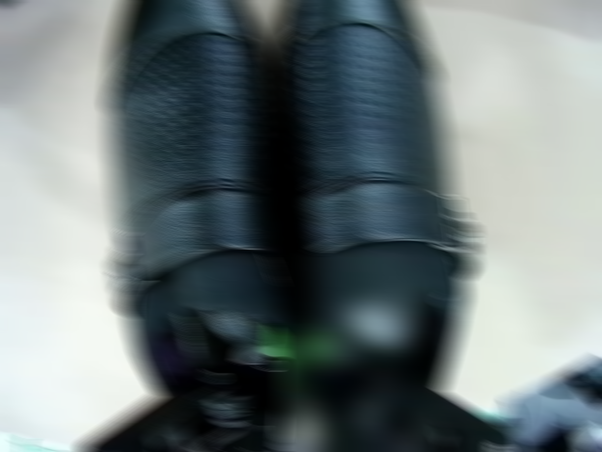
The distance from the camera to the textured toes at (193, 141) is 4.7 in.
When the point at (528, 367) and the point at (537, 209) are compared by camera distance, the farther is the point at (528, 367).
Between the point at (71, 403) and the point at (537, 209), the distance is 16.5 in.
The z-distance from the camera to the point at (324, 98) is 4.8 in.
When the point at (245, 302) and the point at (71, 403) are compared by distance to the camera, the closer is the point at (245, 302).
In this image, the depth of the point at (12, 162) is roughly 6.7 in.
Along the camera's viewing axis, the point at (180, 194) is 4.5 in out.
